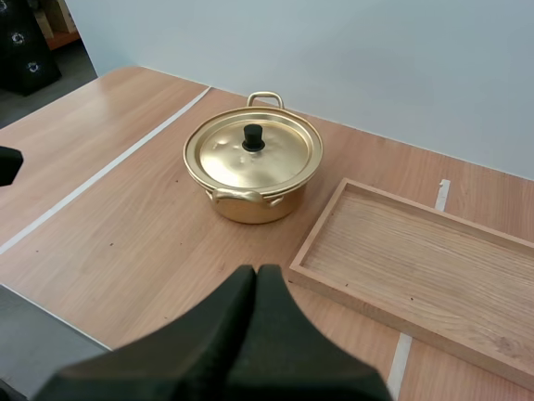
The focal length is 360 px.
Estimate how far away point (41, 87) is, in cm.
195.2
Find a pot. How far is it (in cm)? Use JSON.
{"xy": [252, 156], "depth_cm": 42.5}
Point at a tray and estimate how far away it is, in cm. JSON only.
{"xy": [435, 278], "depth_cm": 39.1}
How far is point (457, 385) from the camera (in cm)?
32.1
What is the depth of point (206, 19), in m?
0.595
